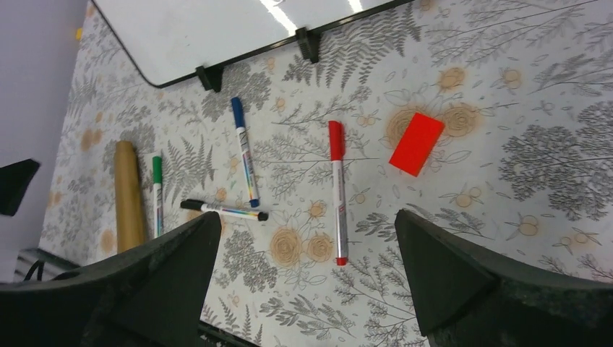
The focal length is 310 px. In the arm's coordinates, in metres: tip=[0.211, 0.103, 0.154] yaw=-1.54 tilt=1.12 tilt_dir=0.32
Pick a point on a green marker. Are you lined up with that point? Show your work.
Green marker: at (158, 215)
Where the gripper would land, going straight down: (398, 221)
Offset right in the image ≈ -0.336 m
Offset up in the image ≈ 0.014 m
Image right, in the arm's axes = (cos(yaw), sin(yaw)) = (cos(-1.54), sin(-1.54)) = (0.031, -1.000)
Image up, in the arm's axes = (-sin(yaw), cos(yaw)) = (1.000, 0.031)
Move = offset right × image right + offset up × image up = -0.336 × (0.031, -1.000) + 0.014 × (1.000, 0.031) = (0.004, 0.336) m
Goal = tip + move = (0.211, 0.103) + (0.004, 0.336) = (0.215, 0.439) m
Length of the move = √(0.004² + 0.336²) = 0.336 m
Lined up (within 0.02 m)? 0.336 ≥ 0.02, so no
